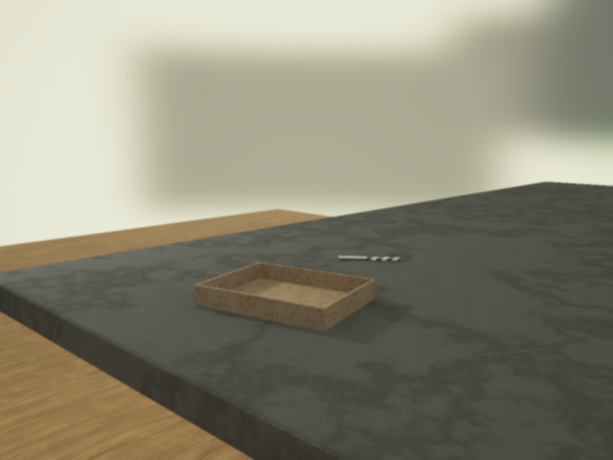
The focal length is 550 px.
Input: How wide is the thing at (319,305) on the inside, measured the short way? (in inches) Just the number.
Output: 3.8
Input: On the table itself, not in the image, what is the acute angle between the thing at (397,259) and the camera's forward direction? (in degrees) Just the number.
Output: 87
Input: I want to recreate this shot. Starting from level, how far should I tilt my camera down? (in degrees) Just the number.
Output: 10
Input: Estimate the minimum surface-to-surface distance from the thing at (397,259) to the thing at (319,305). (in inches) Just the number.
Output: 4.7
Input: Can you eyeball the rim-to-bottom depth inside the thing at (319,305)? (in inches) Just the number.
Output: 0.6
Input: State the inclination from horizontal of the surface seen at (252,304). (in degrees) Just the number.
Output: 90
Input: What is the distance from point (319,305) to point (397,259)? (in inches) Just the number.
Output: 7.9
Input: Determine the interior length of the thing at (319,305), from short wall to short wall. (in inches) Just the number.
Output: 4.8
